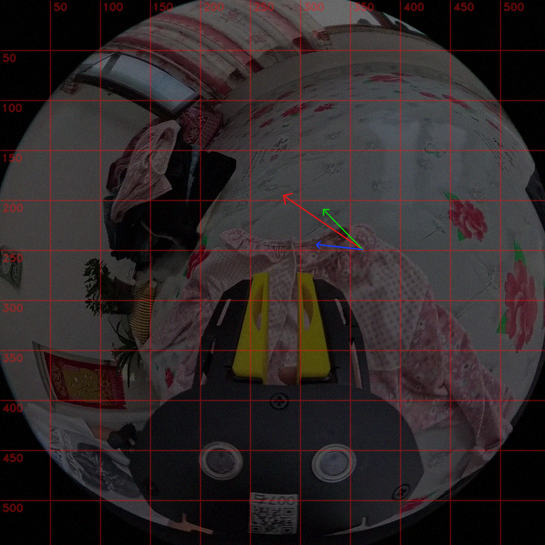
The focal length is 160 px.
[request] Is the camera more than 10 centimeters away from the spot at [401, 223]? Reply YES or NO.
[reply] YES
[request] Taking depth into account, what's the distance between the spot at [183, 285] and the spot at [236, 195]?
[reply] 33.6 centimeters
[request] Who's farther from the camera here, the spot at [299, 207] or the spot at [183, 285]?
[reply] The spot at [183, 285]
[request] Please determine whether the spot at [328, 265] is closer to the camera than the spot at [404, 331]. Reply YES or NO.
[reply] NO
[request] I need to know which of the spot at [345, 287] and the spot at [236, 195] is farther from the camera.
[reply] The spot at [236, 195]
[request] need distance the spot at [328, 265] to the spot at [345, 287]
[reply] 3.6 centimeters
